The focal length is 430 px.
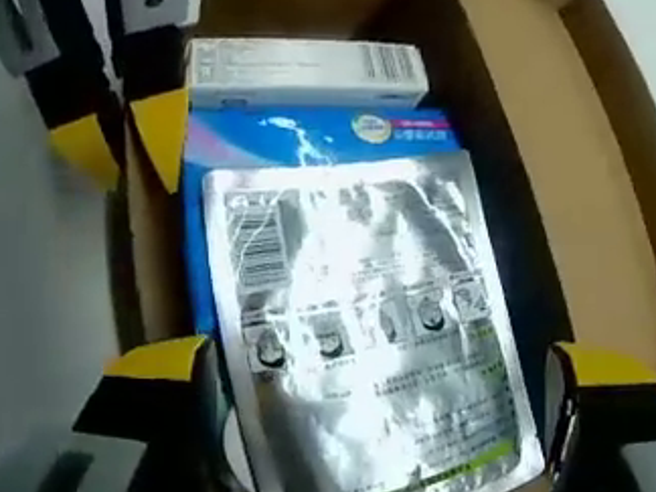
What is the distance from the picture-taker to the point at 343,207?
18.2 cm

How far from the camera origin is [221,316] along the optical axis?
16.0 cm

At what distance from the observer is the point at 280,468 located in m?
0.148

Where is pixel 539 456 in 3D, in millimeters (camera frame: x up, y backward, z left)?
(-103, -164, -93)

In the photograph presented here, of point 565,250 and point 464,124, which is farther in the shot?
point 464,124

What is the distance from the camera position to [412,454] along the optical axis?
0.159 meters

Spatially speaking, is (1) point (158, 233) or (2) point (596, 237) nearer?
(1) point (158, 233)

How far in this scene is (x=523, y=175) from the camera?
176mm

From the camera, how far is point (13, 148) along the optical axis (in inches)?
8.22

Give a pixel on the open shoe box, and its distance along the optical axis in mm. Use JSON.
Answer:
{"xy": [606, 152], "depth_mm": 242}

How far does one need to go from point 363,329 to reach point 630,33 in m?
0.560

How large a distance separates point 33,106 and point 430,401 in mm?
280

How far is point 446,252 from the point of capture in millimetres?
185

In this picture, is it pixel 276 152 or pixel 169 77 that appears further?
pixel 276 152

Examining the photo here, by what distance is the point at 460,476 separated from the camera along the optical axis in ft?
0.517

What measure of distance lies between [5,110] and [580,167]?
14.20 inches

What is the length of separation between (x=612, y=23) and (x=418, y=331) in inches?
10.92

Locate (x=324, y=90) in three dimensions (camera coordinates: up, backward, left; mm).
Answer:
(73, -192, 2)

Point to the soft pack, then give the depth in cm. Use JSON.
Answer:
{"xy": [365, 347], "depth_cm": 16.7}
